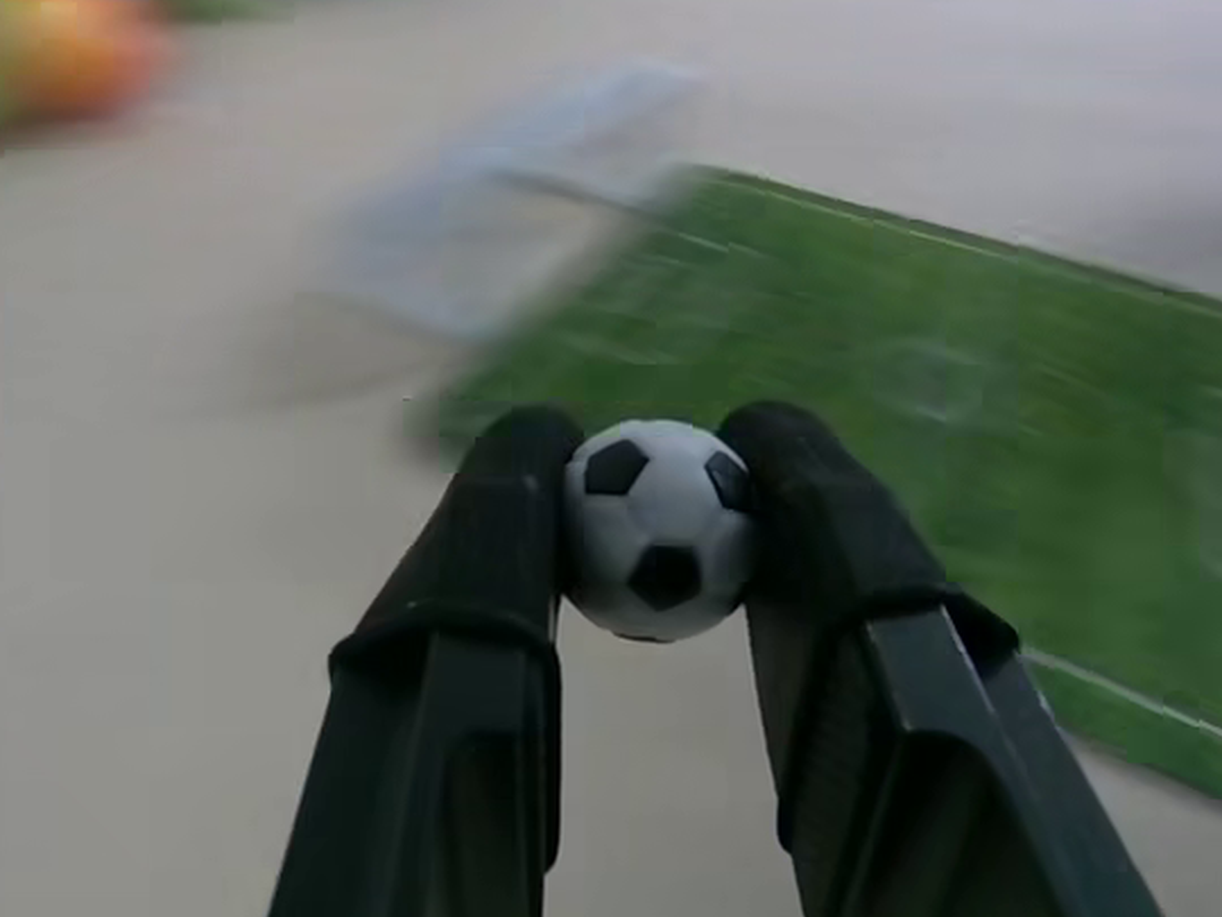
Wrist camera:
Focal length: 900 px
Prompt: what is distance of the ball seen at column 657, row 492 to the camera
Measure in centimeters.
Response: Roughly 8.1cm.

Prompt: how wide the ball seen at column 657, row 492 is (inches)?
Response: I'd estimate 0.7in.

